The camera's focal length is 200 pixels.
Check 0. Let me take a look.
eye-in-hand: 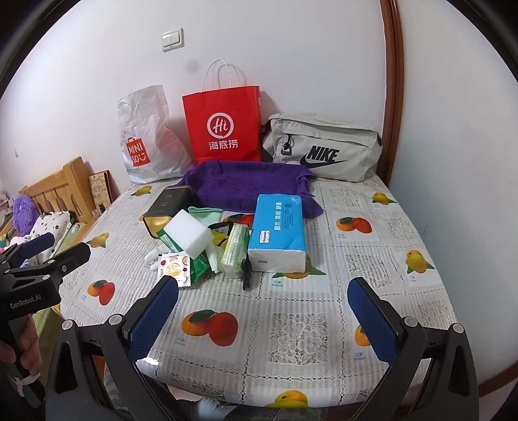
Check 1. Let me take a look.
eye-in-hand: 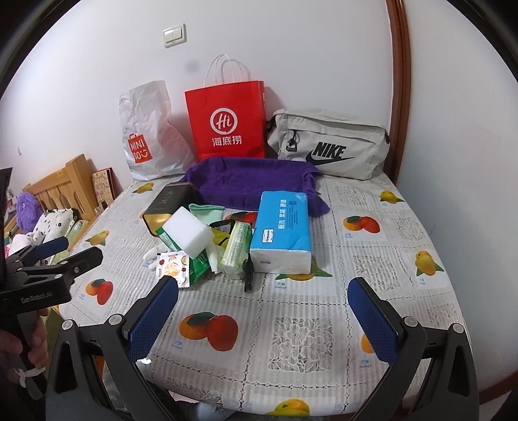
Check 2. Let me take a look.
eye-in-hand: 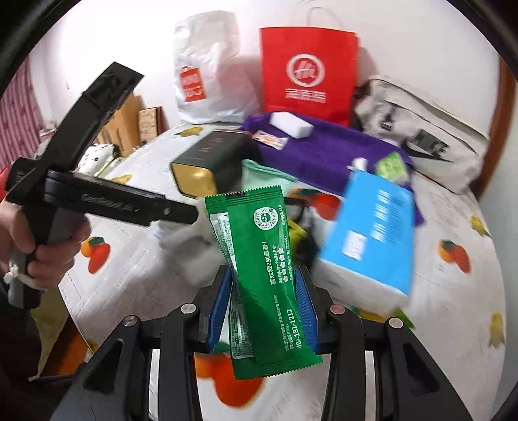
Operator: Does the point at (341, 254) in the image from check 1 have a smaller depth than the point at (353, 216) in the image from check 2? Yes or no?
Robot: No.
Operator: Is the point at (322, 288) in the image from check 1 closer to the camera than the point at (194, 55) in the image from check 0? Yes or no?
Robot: Yes.
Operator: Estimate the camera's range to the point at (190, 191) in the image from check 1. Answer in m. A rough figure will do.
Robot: Approximately 0.42 m.
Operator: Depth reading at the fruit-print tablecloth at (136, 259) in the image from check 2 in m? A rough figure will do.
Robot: Approximately 0.21 m.
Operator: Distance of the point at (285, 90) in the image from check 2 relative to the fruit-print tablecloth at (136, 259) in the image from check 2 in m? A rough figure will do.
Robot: Approximately 0.48 m.
